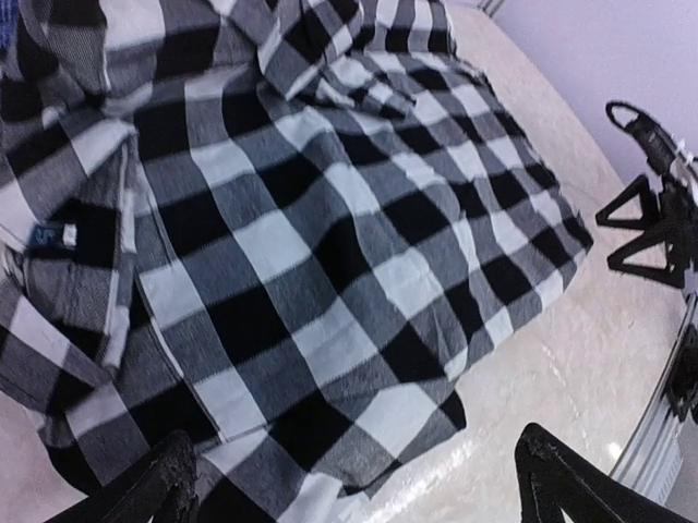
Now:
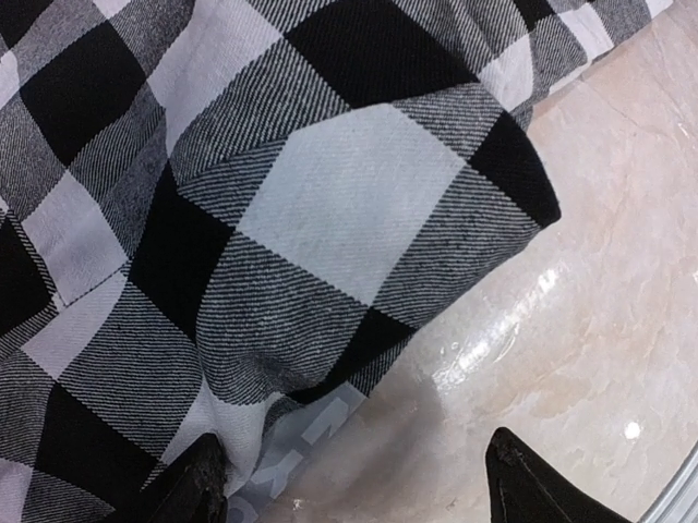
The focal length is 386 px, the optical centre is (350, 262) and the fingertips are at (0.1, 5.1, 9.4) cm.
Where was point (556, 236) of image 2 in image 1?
[463, 434]
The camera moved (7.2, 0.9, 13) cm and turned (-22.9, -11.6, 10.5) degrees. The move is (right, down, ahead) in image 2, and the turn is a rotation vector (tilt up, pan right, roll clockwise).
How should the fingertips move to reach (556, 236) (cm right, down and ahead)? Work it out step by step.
Match in image 1: (463, 434)
Lens distortion: too large to triangulate
Estimated depth ≈ 12.6 cm
Right of the camera ≈ 7.5 cm
Down from the camera ≈ -0.9 cm
Offset = (right, down, depth) − fingertips = (7.5, -0.9, 12.6) − (0.1, 5.1, 9.4) = (7.4, -6.0, 3.2) cm
Between the fingers? no
